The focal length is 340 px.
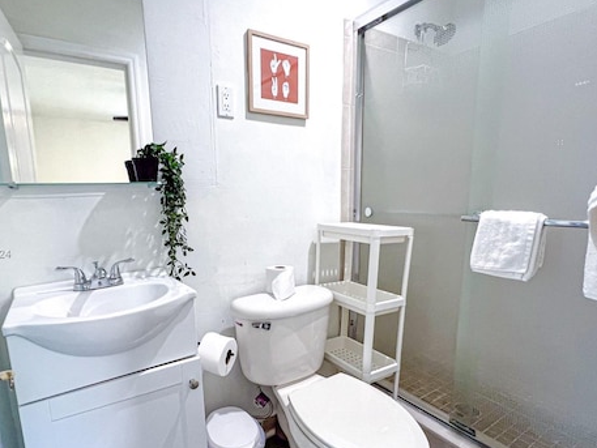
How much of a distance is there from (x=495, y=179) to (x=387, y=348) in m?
0.88

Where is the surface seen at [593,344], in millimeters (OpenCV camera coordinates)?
(959, 403, 1207)

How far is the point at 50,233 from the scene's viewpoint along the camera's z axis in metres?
0.97

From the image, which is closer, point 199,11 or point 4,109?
point 4,109

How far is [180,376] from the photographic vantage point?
916 millimetres

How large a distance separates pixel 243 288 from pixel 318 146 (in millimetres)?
708

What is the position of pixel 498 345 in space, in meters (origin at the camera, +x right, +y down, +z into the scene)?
(0.77, 0.48, 1.39)

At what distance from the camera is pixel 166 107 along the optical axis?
46.4 inches

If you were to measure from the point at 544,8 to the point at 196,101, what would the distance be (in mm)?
1179

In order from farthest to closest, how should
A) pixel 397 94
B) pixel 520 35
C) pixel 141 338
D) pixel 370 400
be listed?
pixel 397 94
pixel 520 35
pixel 370 400
pixel 141 338

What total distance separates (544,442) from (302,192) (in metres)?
1.29

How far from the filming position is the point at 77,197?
3.33 feet

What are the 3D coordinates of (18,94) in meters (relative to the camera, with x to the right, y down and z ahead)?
(-0.81, -0.37, 0.95)

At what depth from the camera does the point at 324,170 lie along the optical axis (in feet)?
5.28

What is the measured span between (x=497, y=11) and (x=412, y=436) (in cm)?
146

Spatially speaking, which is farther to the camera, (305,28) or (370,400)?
(305,28)

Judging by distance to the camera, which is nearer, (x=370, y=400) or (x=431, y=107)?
(x=370, y=400)

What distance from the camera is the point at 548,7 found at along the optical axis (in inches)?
49.8

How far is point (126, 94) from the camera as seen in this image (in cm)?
110

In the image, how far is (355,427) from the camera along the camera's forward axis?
1000 mm

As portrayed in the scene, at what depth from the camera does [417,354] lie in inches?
63.5

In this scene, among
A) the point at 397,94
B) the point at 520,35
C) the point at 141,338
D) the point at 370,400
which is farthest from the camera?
the point at 397,94

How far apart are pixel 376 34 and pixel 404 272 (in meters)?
1.06
